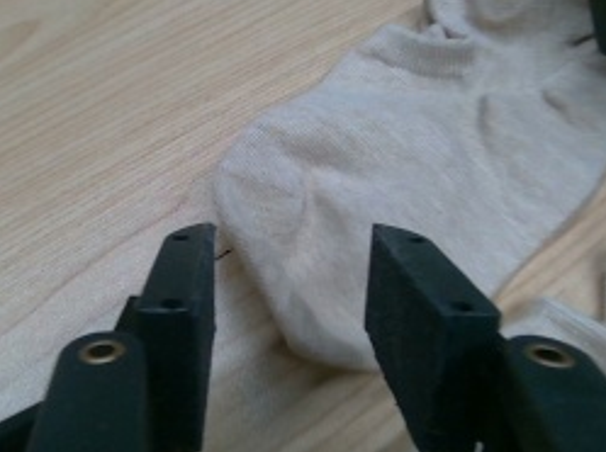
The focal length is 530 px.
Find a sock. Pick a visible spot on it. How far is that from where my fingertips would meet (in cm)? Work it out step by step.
Where the fingertips would meet: pixel (286, 273), depth ≈ 11.4 cm
Sock: pixel (451, 139), depth ≈ 15.9 cm
Forward = object depth − fingertip depth = 15.9 − 11.4 = 4.5 cm
Right of the fingertips ≈ 5.4 cm
Down from the fingertips ≈ -3.7 cm
Distance = √(forward² + right² + down²) = √(4.5² + 5.4² + (-3.7)²) = 7.9 cm
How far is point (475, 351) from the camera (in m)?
0.07
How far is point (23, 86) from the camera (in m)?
0.17
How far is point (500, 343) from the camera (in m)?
0.07
